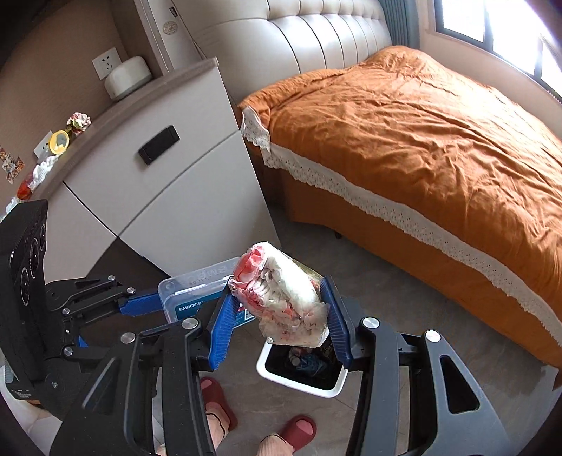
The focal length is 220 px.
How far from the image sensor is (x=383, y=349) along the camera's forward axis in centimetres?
5.9

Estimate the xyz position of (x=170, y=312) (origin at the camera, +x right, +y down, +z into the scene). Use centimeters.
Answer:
(-7.5, 5.6, 12.6)

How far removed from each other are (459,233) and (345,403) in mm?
644

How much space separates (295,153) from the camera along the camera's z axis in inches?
23.07

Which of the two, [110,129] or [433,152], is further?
[433,152]

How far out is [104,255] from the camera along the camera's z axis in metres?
0.321

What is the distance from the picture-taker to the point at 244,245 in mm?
631

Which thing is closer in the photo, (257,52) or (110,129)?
(110,129)

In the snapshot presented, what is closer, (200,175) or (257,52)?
(200,175)

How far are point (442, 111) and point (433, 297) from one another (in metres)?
0.729

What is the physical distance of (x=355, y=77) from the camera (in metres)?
0.756

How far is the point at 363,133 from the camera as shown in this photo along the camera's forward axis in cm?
49.5

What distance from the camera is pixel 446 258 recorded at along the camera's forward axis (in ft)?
1.485

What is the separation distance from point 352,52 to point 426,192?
95.7 cm

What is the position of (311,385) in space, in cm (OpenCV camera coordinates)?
(7.2, 36.0, 40.1)

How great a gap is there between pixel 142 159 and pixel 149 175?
0.034 meters

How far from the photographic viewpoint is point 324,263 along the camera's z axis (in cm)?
87.1
